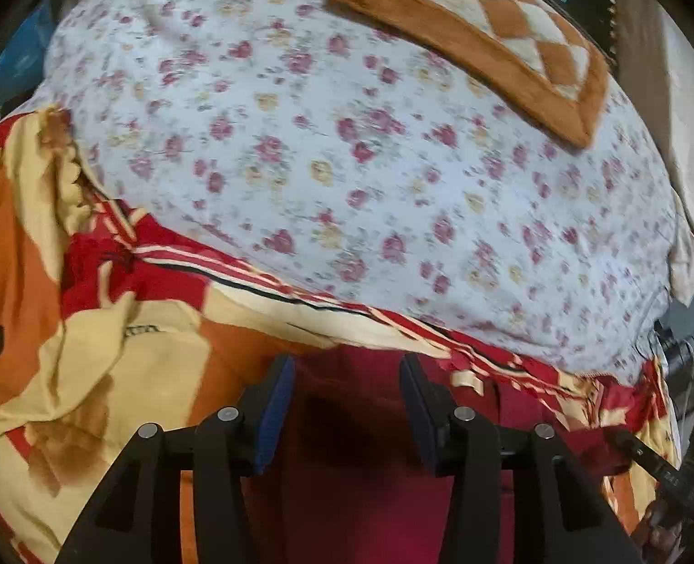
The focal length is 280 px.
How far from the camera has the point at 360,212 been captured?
27.0cm

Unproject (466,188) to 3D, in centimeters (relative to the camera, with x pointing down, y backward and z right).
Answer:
(-10.5, -28.3, 13.4)

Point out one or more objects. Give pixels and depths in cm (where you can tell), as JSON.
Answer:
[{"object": "orange-and-cream checked mat", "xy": [507, 42]}, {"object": "red-orange-cream blanket", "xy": [120, 361], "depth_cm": 15.2}]

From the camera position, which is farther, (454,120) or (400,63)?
(454,120)

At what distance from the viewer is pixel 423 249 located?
0.285 m

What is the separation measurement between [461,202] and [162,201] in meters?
0.327

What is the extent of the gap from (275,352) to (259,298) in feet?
0.204

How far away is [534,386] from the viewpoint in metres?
0.326

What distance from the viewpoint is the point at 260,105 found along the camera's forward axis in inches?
9.48

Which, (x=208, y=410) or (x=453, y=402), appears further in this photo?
(x=208, y=410)

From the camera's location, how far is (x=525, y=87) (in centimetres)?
22.1

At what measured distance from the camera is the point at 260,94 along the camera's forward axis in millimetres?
239

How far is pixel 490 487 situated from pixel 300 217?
0.259 m

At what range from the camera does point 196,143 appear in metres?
0.235

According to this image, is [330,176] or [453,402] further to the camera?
[330,176]

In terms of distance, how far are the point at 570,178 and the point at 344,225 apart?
34.0cm

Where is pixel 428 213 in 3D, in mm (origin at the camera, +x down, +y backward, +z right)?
(-72, -279, 85)

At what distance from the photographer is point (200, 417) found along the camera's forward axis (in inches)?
6.29
